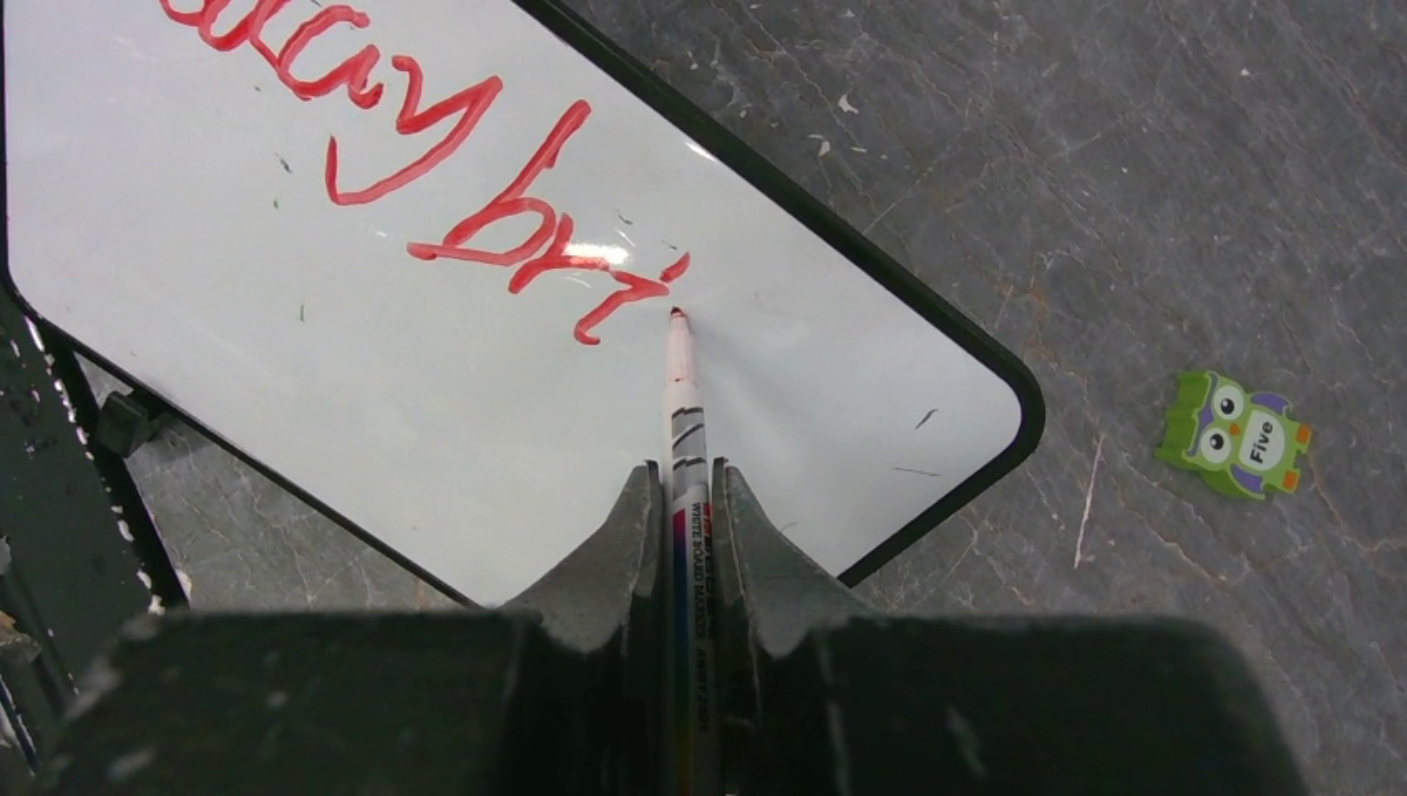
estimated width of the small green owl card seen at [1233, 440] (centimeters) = 6.6
